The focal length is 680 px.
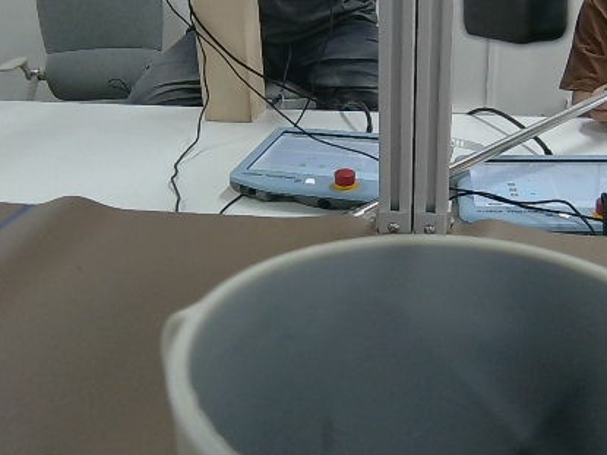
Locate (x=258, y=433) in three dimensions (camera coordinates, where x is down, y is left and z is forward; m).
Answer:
(0.037, 0.008, 0.126)

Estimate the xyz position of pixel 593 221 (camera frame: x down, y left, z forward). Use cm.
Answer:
(-0.6, -34.1, 77.2)

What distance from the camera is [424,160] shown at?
0.58 meters

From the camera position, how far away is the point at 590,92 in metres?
1.43

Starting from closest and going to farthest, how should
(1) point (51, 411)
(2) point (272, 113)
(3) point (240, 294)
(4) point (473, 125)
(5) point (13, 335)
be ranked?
1. (3) point (240, 294)
2. (1) point (51, 411)
3. (5) point (13, 335)
4. (4) point (473, 125)
5. (2) point (272, 113)

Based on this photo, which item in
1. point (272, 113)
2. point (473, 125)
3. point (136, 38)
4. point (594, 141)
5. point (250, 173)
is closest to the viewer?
point (250, 173)

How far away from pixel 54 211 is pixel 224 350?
0.62 metres

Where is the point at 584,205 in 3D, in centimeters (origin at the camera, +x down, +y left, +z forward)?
(-2.7, -35.5, 82.9)

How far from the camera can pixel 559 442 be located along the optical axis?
137 mm

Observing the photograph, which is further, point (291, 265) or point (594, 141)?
point (594, 141)

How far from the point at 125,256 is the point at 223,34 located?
720 millimetres

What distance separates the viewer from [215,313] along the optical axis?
0.382ft

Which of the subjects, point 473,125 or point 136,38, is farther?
point 136,38

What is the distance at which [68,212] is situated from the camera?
2.272ft

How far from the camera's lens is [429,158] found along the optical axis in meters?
0.58

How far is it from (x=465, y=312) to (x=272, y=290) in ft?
0.13

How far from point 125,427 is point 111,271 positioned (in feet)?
0.65

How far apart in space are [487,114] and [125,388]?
95.0cm

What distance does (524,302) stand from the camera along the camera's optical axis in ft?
0.43

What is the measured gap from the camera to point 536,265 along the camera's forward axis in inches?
5.09

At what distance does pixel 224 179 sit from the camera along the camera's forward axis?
3.403 ft

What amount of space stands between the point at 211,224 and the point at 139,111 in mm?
788

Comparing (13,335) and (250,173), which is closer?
(13,335)
